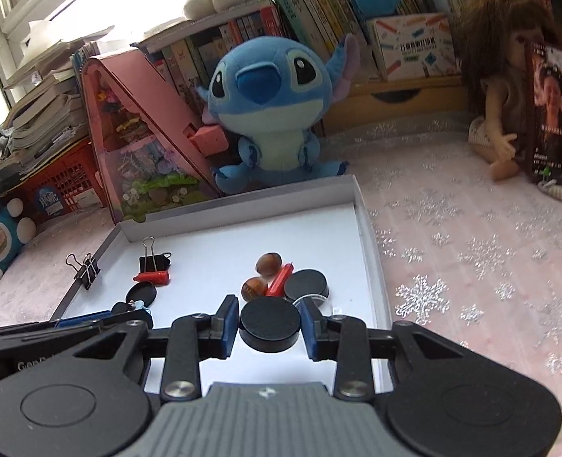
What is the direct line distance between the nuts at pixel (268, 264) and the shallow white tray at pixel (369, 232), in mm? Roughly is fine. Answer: 85 millimeters.
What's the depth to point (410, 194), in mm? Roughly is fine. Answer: 295 millimeters.
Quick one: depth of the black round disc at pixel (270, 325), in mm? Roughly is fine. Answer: 130 millimeters.
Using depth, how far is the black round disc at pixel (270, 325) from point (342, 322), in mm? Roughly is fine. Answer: 44 millimeters.
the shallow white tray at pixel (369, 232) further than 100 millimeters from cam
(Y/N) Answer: Y.
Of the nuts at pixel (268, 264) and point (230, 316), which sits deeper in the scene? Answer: The nuts at pixel (268, 264).
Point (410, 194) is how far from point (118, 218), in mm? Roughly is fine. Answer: 395 millimeters.
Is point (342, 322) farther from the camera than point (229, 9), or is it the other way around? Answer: Point (229, 9).
